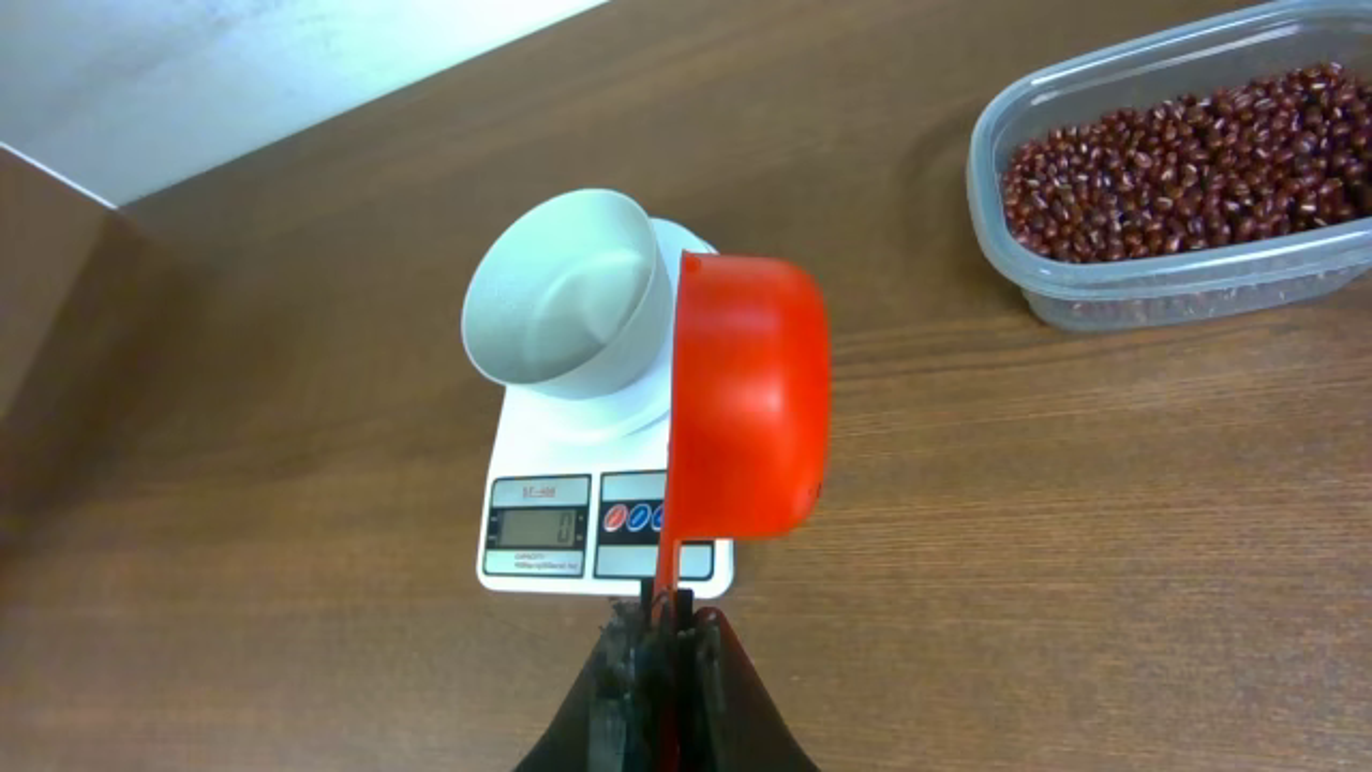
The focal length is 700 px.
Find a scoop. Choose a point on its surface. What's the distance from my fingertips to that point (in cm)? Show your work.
Where the fingertips would meet: at (678, 640), depth ≈ 9.5 cm
Scoop: at (751, 354), depth ≈ 10.7 cm
Forward = object depth − fingertip depth = 10.7 − 9.5 = 1.2 cm
Right of the fingertips ≈ 1.1 cm
Down from the fingertips ≈ -3.9 cm
Total distance = √(forward² + right² + down²) = √(1.2² + 1.1² + (-3.9)²) = 4.2 cm
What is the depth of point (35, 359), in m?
0.827
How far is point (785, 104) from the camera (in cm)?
47.3
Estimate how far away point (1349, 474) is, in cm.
26.2
